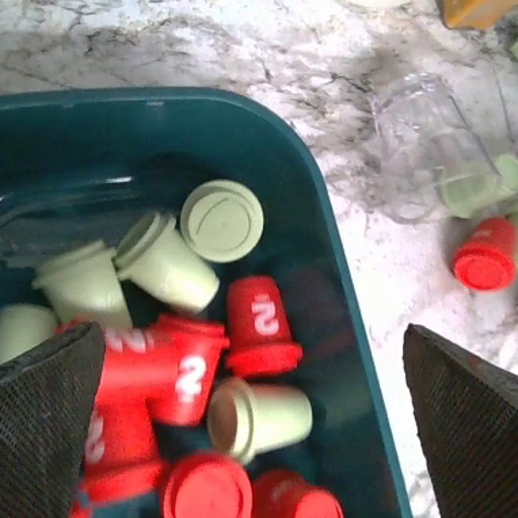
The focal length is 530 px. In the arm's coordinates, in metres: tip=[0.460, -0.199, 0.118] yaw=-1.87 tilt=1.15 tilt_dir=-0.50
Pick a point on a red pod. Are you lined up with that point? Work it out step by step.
Red pod: pixel (265, 350)
Going straight down, the gripper lands at: (173, 352)
Offset right in the image ≈ 0.045 m
Offset up in the image ≈ 0.003 m
Image right, in the arm's axes = (cos(yaw), sin(yaw)) = (cos(-1.87), sin(-1.87)) = (-0.295, -0.956)
Image up, in the arm's axes = (-sin(yaw), cos(yaw)) = (0.956, -0.295)
Move = offset right × image right + offset up × image up = 0.045 × (-0.295, -0.956) + 0.003 × (0.956, -0.295) = (-0.010, -0.044) m
Goal = tip + move = (0.460, -0.199) + (-0.010, -0.044) = (0.450, -0.243) m
Length of the move = √((-0.010)² + (-0.044)²) = 0.045 m
Lined up (within 0.02 m)? 0.045 ≥ 0.02, so no
